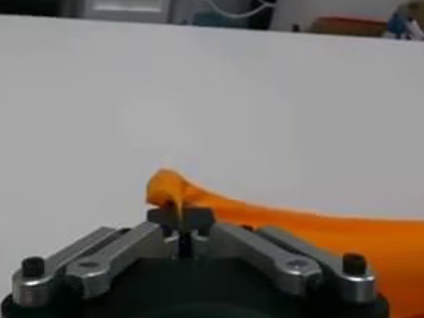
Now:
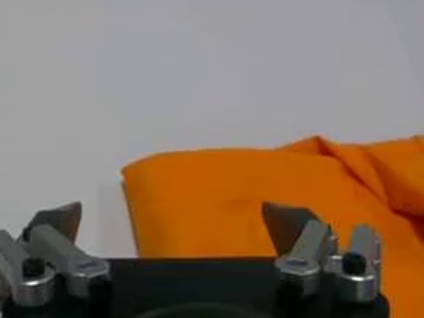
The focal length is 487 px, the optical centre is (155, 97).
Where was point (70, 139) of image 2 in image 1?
out of view
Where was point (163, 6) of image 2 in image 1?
[14, 64]
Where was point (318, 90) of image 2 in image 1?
[161, 140]
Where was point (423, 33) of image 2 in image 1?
[303, 83]
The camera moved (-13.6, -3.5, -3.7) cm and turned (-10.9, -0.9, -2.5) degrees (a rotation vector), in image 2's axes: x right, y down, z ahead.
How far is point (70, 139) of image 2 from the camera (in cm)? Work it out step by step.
Match in image 1: out of view, so can't triangulate
Depth ≈ 34.3 cm
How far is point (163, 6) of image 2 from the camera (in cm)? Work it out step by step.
Match in image 1: (14, 64)
Lens distortion: small
Corrected for the turn = (14, 64) rotated by (10.9, 0.9, 2.5) degrees = (21, -37)
Disparity in x = 21 − 163 = -142 px
Pixels from centre = 21 − 155 = -134 px
Depth = (focal length × move right − pixels from centre × move ahead) / disparity = (487 × (-13.6) − (-134) × (-3.7)) / (-142) = (-6623.2 − 495.8) / (-142) = -7119 / (-142) = 50.1 cm
